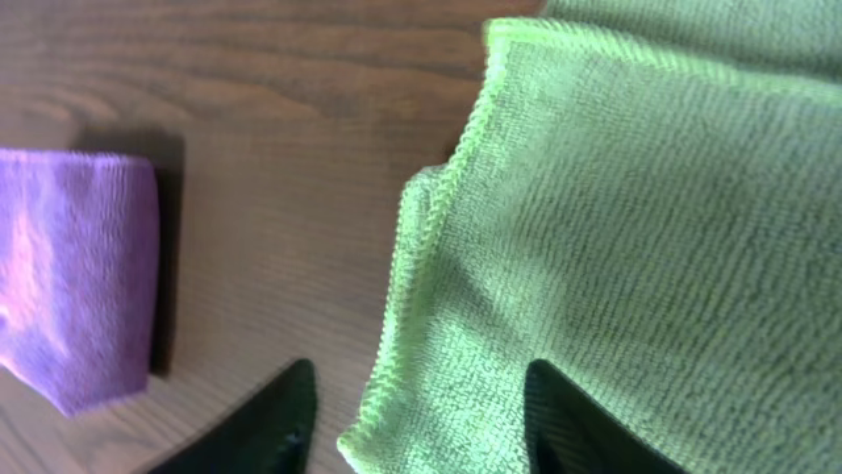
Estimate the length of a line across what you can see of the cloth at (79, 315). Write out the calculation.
Actual size ~ 12.2 cm
Opposite edges: (79, 154), (79, 410)
Size in the image = 410 - 154 = 256 px
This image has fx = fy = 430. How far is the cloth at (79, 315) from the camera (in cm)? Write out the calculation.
Depth = focal length * actual size / size in the image = 430 * 12.2 / 256 = 20.5 cm
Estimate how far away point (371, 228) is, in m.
0.162
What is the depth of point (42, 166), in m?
0.214
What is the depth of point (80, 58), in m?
0.271
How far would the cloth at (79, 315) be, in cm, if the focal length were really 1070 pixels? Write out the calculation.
Depth = focal length * actual size / size in the image = 1070 * 12.2 / 256 = 51.0 cm
